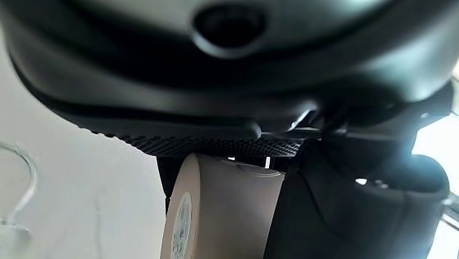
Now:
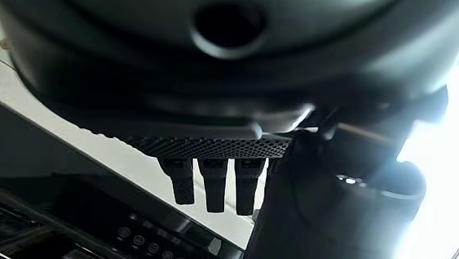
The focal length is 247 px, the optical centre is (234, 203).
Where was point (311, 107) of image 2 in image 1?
on the gripper
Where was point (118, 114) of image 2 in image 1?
on the gripper
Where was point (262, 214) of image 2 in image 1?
on the gripper
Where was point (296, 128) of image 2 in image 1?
on the gripper
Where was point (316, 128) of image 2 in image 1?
on the gripper
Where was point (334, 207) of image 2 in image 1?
on the gripper
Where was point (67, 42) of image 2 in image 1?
on the gripper
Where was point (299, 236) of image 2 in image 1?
on the gripper
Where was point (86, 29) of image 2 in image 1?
on the gripper
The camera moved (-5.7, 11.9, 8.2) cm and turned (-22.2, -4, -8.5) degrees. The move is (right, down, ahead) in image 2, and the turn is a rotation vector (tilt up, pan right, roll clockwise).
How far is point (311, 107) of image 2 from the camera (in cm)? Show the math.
In image 1: it moves with the camera, so can't triangulate
Depth by eye ~ 5.4 cm
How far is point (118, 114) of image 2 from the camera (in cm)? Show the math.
In image 1: it moves with the camera, so can't triangulate
Depth by eye ~ 5.5 cm
